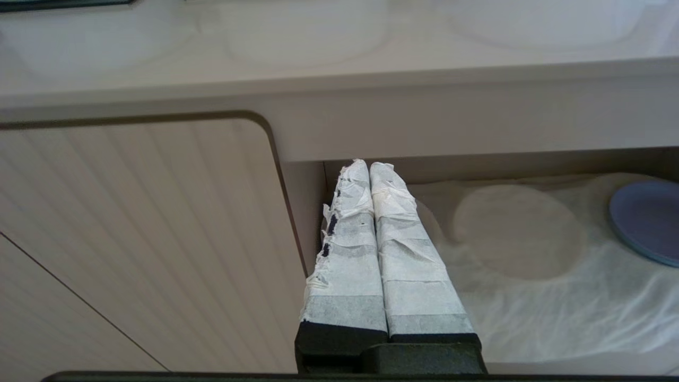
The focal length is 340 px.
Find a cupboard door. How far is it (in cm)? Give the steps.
Location: (133, 239)
Edges: (19, 245), (296, 245)
Size in the image = 296 - 19 = 277 px
Physical size ≈ 37.8 cm
Depth = focal length * physical size / size in the image = 340 * 37.8 / 277 = 46.4 cm
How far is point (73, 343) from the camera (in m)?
0.69
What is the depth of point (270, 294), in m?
0.53
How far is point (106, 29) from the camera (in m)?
0.44
